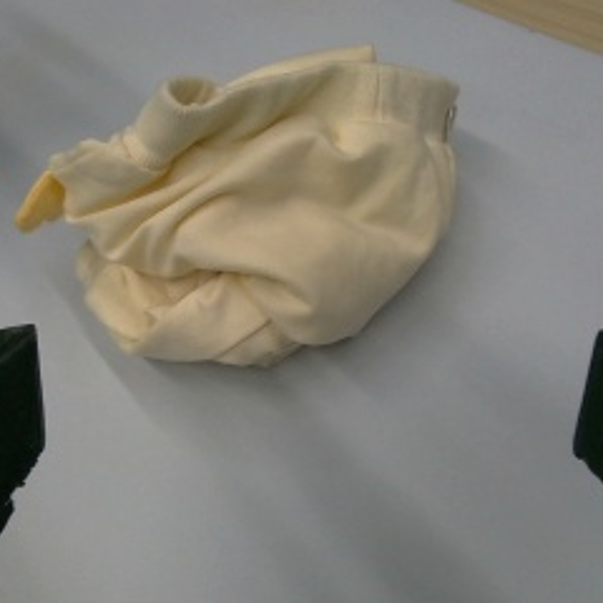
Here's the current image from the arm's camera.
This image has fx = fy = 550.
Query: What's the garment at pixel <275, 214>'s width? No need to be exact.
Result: 10 cm
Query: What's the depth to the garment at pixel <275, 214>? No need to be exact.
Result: 20 cm
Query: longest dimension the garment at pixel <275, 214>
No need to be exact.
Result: 18 cm
